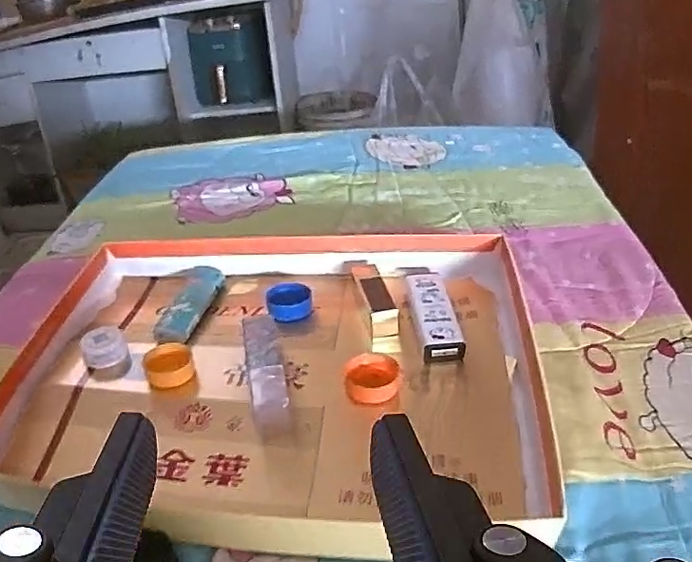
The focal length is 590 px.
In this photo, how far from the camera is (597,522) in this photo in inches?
9.45

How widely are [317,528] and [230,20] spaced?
1734 mm

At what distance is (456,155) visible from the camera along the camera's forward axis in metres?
0.608

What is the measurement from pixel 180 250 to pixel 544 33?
1338 mm

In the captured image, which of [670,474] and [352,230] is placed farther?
[352,230]

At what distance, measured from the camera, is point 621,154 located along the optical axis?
0.973m

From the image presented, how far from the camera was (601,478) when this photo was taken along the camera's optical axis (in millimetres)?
259

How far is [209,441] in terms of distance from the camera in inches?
11.53

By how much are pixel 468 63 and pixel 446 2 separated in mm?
587

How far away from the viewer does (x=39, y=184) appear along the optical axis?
1944mm

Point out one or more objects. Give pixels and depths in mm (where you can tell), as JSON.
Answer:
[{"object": "clear round lid", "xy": [105, 350]}, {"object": "worktop", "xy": [612, 291], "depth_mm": 389}, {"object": "clear ribbed plastic bottle", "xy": [267, 377]}, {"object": "teal cylindrical tube", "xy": [189, 317], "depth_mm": 370}, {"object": "shallow orange-rimmed cardboard tray", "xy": [308, 248], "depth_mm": 413}, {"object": "gold rectangular box", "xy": [376, 298], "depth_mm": 365}]

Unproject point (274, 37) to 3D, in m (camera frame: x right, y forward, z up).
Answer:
(-0.195, 1.603, 0.710)

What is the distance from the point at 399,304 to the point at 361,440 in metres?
0.121

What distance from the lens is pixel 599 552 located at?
22.7cm

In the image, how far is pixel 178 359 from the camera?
1.077 ft

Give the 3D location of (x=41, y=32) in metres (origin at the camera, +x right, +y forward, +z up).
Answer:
(-0.924, 1.528, 0.779)

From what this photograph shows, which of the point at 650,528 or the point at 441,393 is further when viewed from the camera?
the point at 441,393

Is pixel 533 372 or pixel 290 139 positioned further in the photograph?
pixel 290 139
